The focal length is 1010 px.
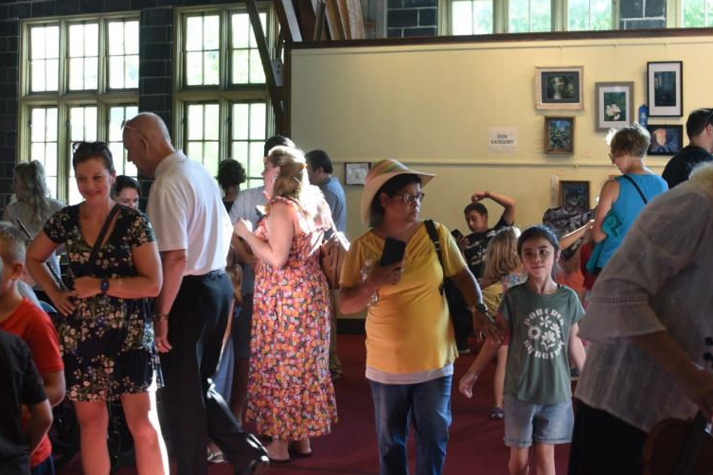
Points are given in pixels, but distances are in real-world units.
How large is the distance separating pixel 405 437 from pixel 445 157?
5.78m

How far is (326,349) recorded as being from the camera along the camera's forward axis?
5306mm

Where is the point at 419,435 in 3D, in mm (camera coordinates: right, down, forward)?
(252, 790, 4003)

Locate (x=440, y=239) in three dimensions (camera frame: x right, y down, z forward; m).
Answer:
(0.33, 0.01, 4.00)

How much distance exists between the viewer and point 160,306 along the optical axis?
403 centimetres

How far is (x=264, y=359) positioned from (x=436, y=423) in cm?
149

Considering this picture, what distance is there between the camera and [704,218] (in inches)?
90.8

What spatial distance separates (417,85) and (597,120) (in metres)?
1.71

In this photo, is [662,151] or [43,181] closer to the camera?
[43,181]

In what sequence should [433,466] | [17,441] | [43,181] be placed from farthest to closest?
[43,181] → [433,466] → [17,441]

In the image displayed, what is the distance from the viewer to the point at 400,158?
974cm

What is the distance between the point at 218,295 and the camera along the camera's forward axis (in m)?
4.26

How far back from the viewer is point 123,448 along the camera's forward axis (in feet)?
17.1

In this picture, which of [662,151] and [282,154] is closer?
[282,154]

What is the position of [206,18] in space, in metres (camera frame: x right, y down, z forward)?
(-1.85, -2.71, 12.46)

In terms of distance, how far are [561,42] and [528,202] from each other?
1.49 m

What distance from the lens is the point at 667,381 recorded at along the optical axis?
2373 mm

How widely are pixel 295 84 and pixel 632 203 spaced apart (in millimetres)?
4811

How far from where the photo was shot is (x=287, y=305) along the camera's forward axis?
5130 mm

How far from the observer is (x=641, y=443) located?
241 centimetres

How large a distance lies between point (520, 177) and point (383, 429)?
18.6ft

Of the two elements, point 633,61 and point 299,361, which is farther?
point 633,61

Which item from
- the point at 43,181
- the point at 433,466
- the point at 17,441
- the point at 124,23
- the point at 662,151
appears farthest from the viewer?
the point at 124,23
